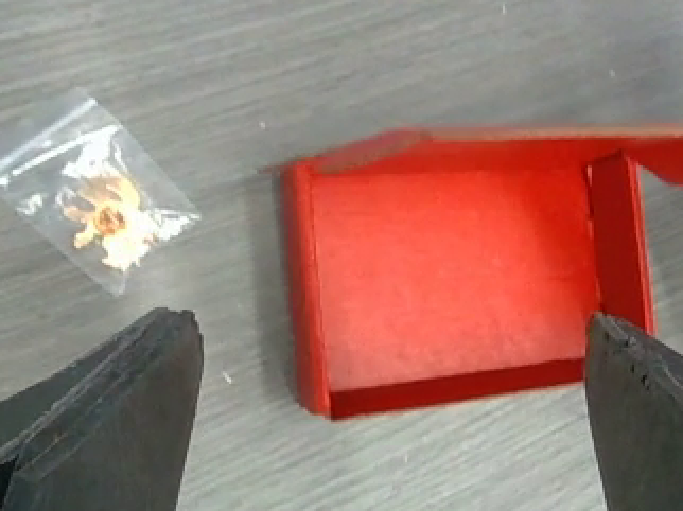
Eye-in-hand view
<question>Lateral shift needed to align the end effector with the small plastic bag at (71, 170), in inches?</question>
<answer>left by 4.0 in</answer>
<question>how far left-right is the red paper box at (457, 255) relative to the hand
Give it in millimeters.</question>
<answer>right by 22 mm</answer>
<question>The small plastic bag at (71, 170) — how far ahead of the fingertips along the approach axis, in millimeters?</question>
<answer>100 mm</answer>
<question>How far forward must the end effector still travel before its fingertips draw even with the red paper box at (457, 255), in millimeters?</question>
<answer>107 mm</answer>
